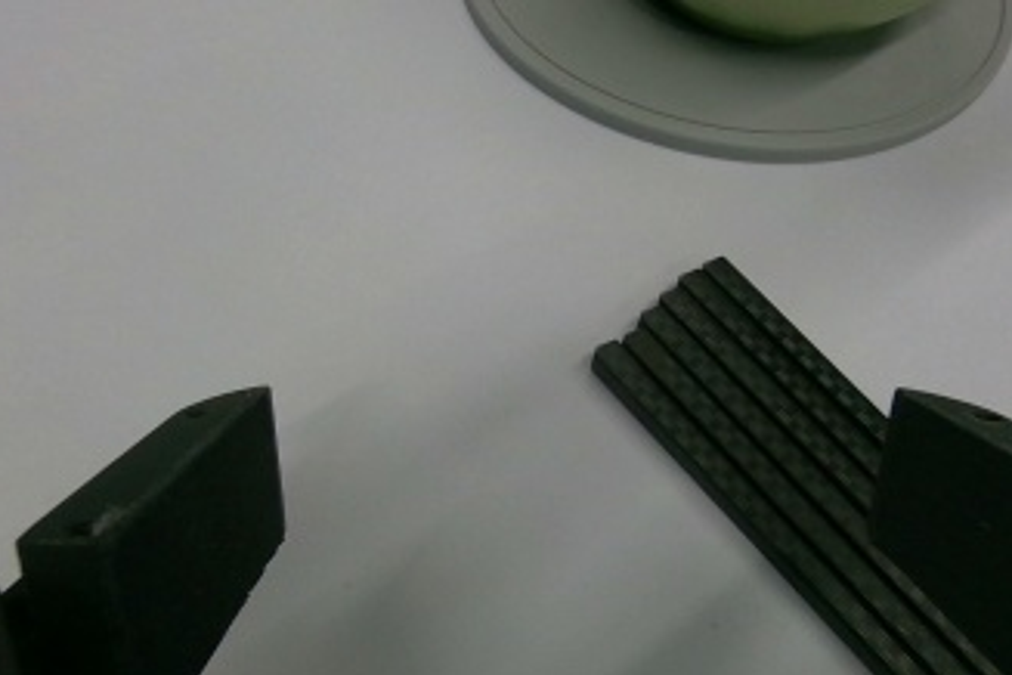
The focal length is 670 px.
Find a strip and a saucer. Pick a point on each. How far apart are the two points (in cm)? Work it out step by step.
Strip: at (772, 450), depth: about 12.4 cm
Saucer: at (744, 119), depth: about 16.4 cm
Offset across the image: about 7.7 cm
Depth offset = 16.4 - 12.4 = 4.0 cm
Distance = sqrt(offset across the image^2 + depth offset^2) = sqrt(7.7^2 + 4.0^2) = 8.7 cm
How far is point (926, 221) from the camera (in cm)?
15.6
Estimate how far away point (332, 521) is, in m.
0.121
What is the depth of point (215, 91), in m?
0.171
